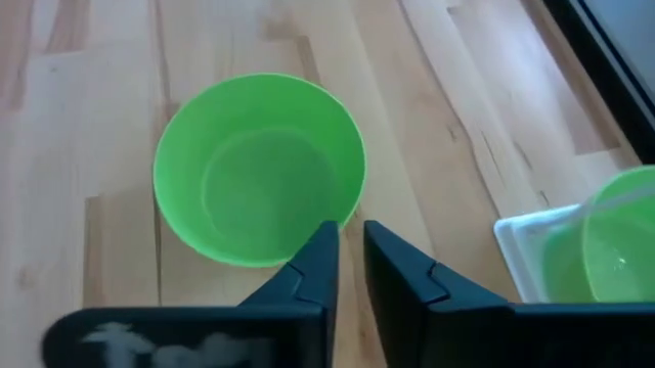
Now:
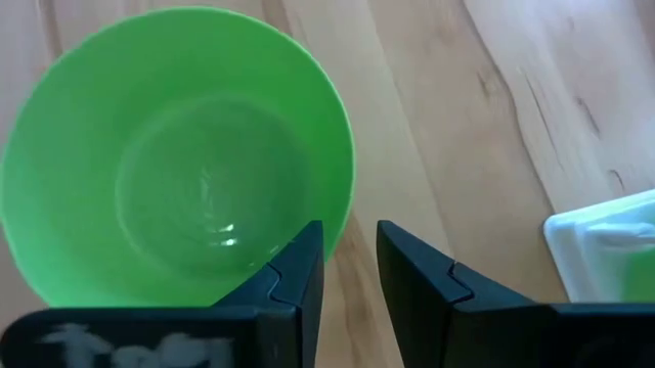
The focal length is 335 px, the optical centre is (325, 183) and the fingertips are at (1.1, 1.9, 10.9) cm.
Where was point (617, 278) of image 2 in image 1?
[544, 263]
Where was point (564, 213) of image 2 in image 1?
[507, 218]
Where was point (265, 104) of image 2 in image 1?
[306, 133]
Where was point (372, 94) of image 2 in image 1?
[376, 133]
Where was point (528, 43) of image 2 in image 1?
[481, 106]
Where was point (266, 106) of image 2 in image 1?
[307, 135]
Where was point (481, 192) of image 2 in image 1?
[449, 201]
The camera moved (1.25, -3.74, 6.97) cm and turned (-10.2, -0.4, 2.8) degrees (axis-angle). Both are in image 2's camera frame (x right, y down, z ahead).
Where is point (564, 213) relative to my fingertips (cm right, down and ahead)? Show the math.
Same point in image 1: (507, 218)
Lens distortion: small
Corrected for the turn = (507, 218) rotated by (10.2, 0.4, -2.8) degrees = (510, 149)
Parallax in y = 149 − 213 = -64 px
Pixels from centre = 149 − 183 = -34 px
Depth = (focal length × move down − pixels from centre × move ahead) / parallax = (335 × (-3.74) − (-34) × 6.97) / (-64) = (-1252.9 − (-236.98)) / (-64) = -1015.92 / (-64) = 15.9 cm
Right of the camera = (x − centre x) × depth / focal length = (564 − 325) × 15.9 / 335 = 11.3 cm
Down from the camera = (y − centre y) × depth / focal length = (213 − 183) × 15.9 / 335 = 1.4 cm
From the fingertips = (right, down, depth) − fingertips = (11.3, 1.4, 15.9) − (1.1, 1.9, 10.9) = (10.2, -0.5, 5.0) cm
Is that point where the fingertips would close? no
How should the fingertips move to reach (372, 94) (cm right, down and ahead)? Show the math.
Same point in image 1: (376, 133)
Lens distortion: small
Corrected for the turn = (376, 133) rotated by (10.2, 0.4, -2.8) degrees = (377, 67)
Parallax in y = 67 − 94 = -27 px
Pixels from centre = 67 − 183 = -116 px
Depth = (focal length × move down − pixels from centre × move ahead) / parallax = (335 × (-3.74) − (-116) × 6.97) / (-27) = (-1252.9 − (-808.52)) / (-27) = -444.38 / (-27) = 16.5 cm
Right of the camera = (x − centre x) × depth / focal length = (372 − 325) × 16.5 / 335 = 2.3 cm
Down from the camera = (y − centre y) × depth / focal length = (94 − 183) × 16.5 / 335 = -4.4 cm
From the fingertips = (right, down, depth) − fingertips = (2.3, -4.4, 16.5) − (1.1, 1.9, 10.9) = (1.2, -6.3, 5.6) cm
Is that point where the fingertips would close? no
